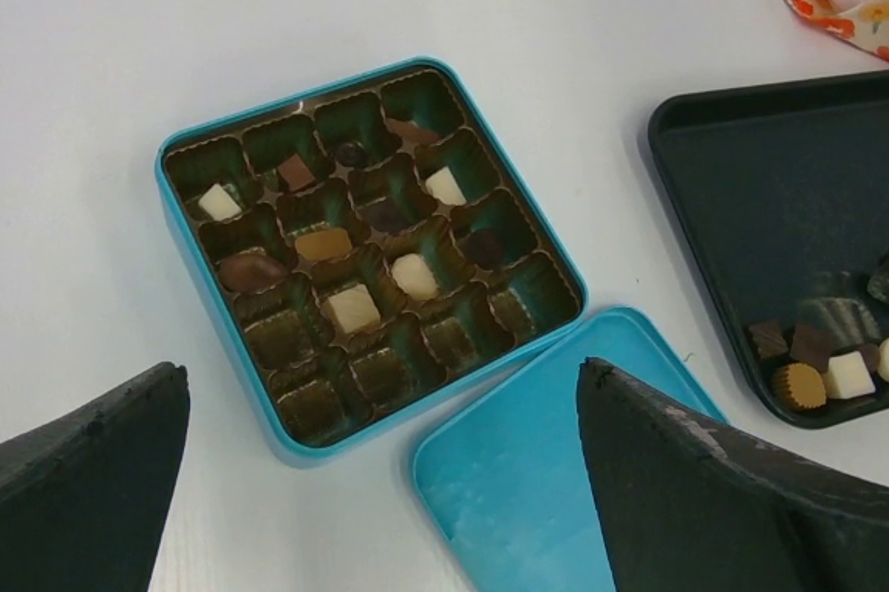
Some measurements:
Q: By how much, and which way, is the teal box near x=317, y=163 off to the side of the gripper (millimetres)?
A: Left: 37mm
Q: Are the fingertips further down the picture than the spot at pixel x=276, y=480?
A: No
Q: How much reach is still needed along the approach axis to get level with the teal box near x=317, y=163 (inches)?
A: 8.5in
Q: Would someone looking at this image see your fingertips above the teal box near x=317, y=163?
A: No
